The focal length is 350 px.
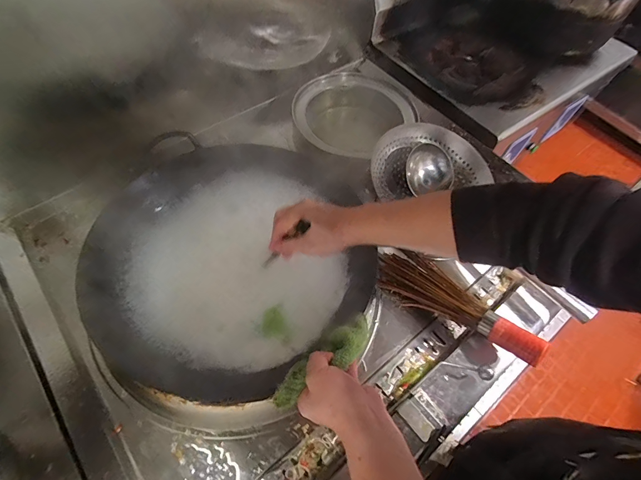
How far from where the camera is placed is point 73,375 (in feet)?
1.843

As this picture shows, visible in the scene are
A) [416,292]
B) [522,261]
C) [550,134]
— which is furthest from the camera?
[550,134]

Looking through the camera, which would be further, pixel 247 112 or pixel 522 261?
pixel 247 112

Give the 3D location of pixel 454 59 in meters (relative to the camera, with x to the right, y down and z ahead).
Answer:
(0.440, -0.595, 1.139)

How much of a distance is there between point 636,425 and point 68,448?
1927 millimetres

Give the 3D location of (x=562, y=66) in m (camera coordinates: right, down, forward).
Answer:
(0.869, -0.624, 1.243)

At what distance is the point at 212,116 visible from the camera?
838 mm

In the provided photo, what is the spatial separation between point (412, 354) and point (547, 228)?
388 mm

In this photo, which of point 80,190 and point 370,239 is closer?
point 370,239

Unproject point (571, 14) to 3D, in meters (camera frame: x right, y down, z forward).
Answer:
(0.765, -0.687, 1.055)

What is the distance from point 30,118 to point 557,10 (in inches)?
55.13

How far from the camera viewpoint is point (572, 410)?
1364 millimetres

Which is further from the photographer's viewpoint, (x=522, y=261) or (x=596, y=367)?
(x=596, y=367)

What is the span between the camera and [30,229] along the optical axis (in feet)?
2.352

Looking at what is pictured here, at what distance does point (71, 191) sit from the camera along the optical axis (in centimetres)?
72.1

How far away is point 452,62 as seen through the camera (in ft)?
3.735

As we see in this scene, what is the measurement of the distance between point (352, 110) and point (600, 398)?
1561 mm

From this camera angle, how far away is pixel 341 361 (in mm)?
404

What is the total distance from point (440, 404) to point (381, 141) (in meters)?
0.521

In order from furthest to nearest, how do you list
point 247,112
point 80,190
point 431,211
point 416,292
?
point 247,112
point 80,190
point 416,292
point 431,211

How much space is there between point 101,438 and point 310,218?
1.526 feet

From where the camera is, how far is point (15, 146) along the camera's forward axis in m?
0.626

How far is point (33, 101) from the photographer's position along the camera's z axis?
596mm
